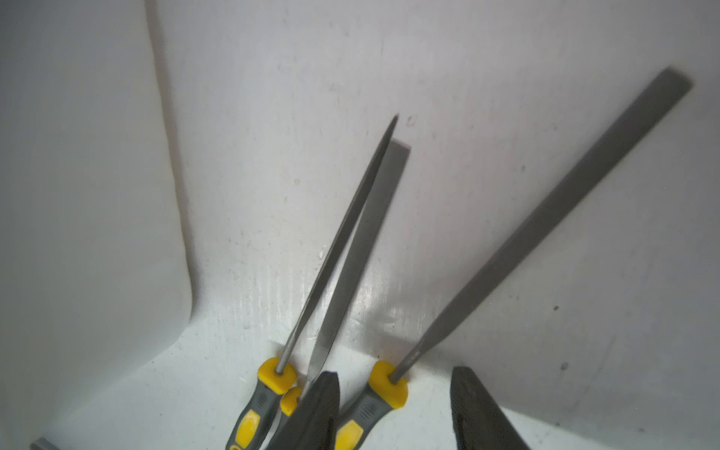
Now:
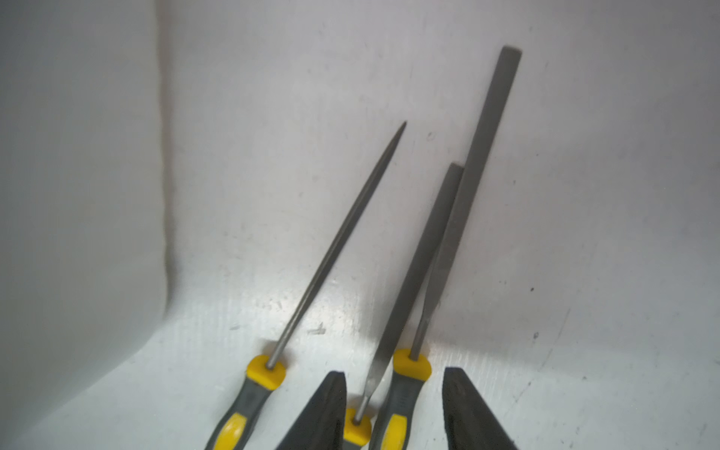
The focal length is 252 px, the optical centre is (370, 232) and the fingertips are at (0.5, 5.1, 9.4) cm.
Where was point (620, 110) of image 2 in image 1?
out of view
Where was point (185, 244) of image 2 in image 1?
[202, 249]
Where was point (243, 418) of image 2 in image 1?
[257, 416]
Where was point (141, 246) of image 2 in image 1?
[158, 253]
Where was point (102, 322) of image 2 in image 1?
[126, 320]
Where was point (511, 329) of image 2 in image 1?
[530, 355]
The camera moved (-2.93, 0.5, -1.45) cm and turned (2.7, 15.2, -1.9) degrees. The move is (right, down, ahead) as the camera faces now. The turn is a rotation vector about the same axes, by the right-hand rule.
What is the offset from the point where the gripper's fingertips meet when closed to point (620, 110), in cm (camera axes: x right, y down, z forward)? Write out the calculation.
Match in image 1: out of view, so can't triangulate
Depth ~ 8.8 cm
Right of the camera ~ 8.7 cm
Down from the camera ~ -4.0 cm
Offset = (right, down, depth) - fingertips = (8.7, -4.0, 8.8) - (0.5, 5.1, 9.4) = (8.2, -9.1, -0.6) cm
Between the fingers? no
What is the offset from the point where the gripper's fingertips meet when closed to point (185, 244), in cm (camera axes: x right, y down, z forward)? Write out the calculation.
Match in image 1: (202, 249)
Lens distortion: small
Corrected for the turn = (202, 249) rotated by (-2.7, -15.2, 1.9) degrees = (79, 259)
Disparity in x = 79 - 185 = -106 px
Pixels from centre = 79 - 370 = -291 px
Depth = (focal length * move right - pixels from centre * move ahead) / disparity = (252 * (-2.93) - (-291) * (-1.45)) / (-106) = (-738.36 - 421.95) / (-106) = -1160.31 / (-106) = 10.9 cm
Right of the camera = (x - centre x) * depth / focal length = (185 - 370) * 10.9 / 252 = -8.0 cm
Down from the camera = (y - centre y) * depth / focal length = (244 - 232) * 10.9 / 252 = 0.5 cm
Offset = (right, down, depth) - fingertips = (-8.0, 0.5, 10.9) - (0.5, 5.1, 9.4) = (-8.5, -4.6, 1.5) cm
Between the fingers? no
